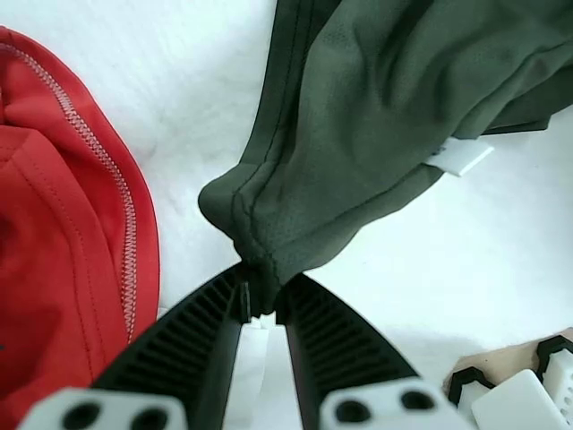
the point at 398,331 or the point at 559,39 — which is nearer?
the point at 559,39

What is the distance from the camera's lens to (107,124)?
8.25 inches

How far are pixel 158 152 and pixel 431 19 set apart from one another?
15.1 cm

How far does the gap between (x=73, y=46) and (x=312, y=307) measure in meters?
0.189

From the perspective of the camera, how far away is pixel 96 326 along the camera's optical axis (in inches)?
7.09

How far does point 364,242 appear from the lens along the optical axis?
0.764ft

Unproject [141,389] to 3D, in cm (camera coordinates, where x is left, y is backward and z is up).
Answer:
(2.8, -8.0, -3.4)

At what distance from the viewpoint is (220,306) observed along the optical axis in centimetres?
11.3

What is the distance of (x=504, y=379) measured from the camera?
0.263m

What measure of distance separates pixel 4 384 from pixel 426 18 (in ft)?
0.868

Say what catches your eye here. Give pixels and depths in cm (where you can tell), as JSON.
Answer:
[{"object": "small white tag", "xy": [458, 158]}, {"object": "red shirt", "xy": [55, 225], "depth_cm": 18.8}]

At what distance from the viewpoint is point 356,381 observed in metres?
0.084

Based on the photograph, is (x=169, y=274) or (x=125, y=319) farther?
(x=169, y=274)

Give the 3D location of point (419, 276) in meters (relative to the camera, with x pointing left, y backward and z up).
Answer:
(-0.078, -0.238, -0.036)

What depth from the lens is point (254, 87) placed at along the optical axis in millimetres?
208

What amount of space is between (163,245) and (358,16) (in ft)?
0.534

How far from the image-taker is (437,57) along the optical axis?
0.579 ft

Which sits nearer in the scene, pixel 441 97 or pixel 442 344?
pixel 441 97
